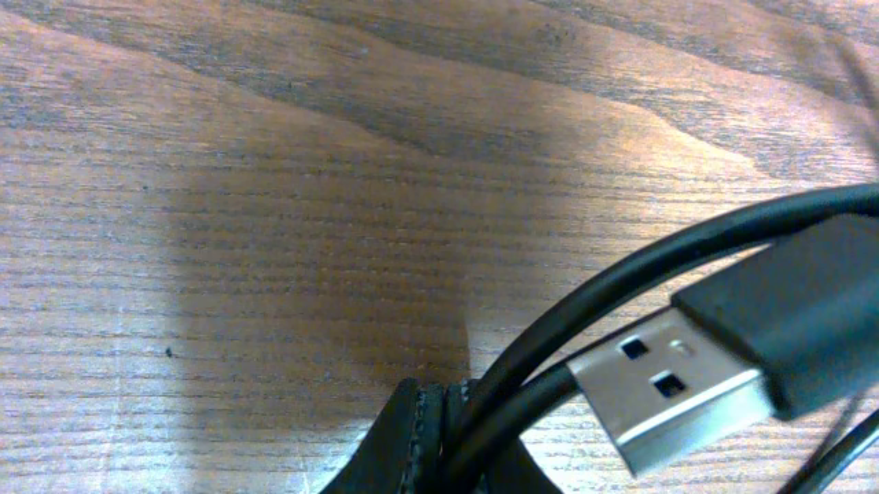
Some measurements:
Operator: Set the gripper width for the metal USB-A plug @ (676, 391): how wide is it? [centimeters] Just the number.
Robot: 1.9
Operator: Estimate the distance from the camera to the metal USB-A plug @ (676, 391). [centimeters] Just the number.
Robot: 5.8
